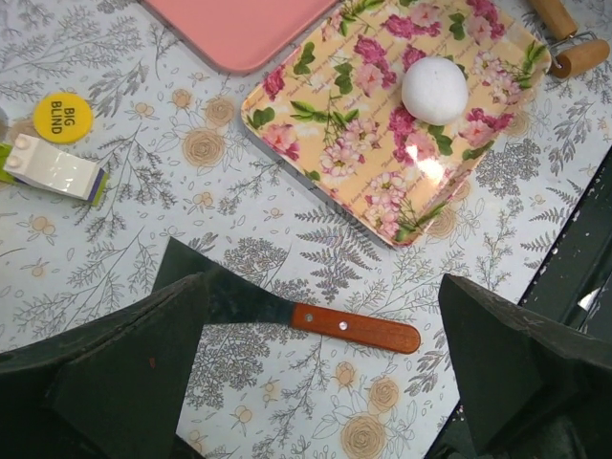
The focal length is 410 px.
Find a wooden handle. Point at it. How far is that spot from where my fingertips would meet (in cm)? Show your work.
Where the fingertips would meet: at (324, 285), depth ≈ 14.9 cm
Wooden handle: at (388, 335), depth ≈ 36.1 cm
Forward = object depth - fingertip depth = 36.1 - 14.9 = 21.2 cm
Right of the fingertips ≈ 5.4 cm
Down from the fingertips ≈ 7.0 cm
Distance = √(forward² + right² + down²) = √(21.2² + 5.4² + 7.0²) = 23.0 cm
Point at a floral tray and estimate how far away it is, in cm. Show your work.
Position in the image: (391, 164)
Edges: (322, 26), (482, 157)
Size in the image = √((482 - 322)² + (157 - 26)²) = 207 px
Real size ≈ 21.6 cm
Distance from the camera = focal length · real size / size in the image = 410 · 21.6 / 207 = 42.8 cm
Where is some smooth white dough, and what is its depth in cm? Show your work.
Position in the image: (433, 83)
Edges: (435, 56), (435, 124)
Size in the image = 124 - 56 = 68 px
Real size ≈ 6.6 cm
Distance from the camera = focal length · real size / size in the image = 410 · 6.6 / 68 = 39.8 cm
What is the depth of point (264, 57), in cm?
40.9
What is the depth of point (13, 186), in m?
0.363
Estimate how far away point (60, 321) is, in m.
0.345
